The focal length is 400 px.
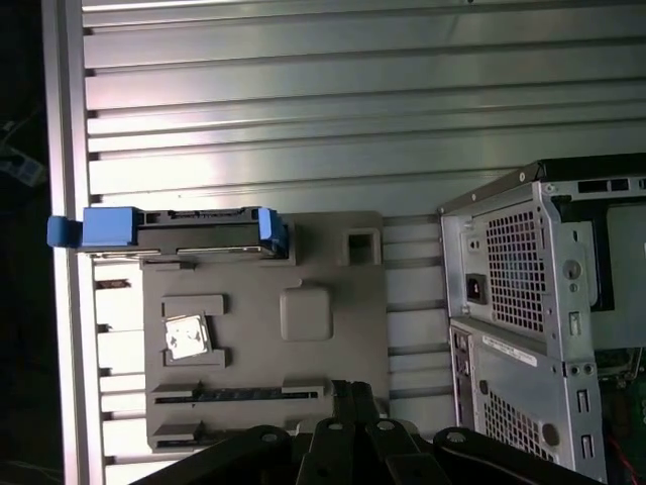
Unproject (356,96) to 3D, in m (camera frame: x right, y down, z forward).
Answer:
(0.032, -0.142, 0.374)

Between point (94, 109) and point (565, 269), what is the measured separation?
40.2cm

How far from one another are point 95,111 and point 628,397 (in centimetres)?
55.1

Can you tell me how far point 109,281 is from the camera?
1.198 feet

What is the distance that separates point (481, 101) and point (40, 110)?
1289 mm

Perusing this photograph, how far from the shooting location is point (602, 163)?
0.671 ft

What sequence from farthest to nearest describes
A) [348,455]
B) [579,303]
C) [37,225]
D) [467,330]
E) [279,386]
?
[37,225] → [279,386] → [467,330] → [579,303] → [348,455]

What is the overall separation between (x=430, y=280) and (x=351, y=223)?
3.54 inches

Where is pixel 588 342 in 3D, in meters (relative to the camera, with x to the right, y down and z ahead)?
(0.132, 0.047, 0.196)

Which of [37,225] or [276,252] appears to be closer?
[276,252]

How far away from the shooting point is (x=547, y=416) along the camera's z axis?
212mm

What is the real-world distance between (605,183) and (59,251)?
0.421 meters

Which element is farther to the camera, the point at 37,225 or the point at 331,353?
the point at 37,225

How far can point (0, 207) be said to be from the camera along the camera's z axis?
3.732 feet

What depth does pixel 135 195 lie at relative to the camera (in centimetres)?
36.9

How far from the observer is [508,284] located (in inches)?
10.90

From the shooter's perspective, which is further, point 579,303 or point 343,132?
point 343,132

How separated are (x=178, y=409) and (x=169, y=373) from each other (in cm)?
3.4

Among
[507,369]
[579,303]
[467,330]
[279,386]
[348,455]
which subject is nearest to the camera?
[348,455]

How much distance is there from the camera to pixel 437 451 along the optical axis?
10.6 centimetres

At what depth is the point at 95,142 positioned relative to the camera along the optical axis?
368 mm

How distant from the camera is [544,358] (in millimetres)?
211

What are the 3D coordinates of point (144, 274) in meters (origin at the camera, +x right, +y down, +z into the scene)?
(-0.161, 0.024, 0.359)
